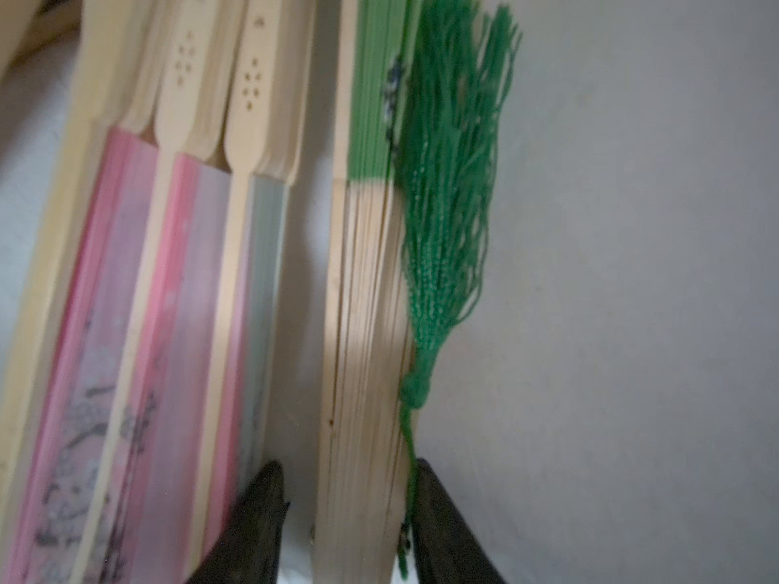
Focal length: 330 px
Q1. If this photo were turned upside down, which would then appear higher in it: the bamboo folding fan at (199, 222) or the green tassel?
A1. The bamboo folding fan

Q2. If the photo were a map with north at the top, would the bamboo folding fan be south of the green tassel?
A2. Yes

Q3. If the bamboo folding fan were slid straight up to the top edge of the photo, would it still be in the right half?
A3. No

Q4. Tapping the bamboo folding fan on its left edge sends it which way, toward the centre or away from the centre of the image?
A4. Toward the centre

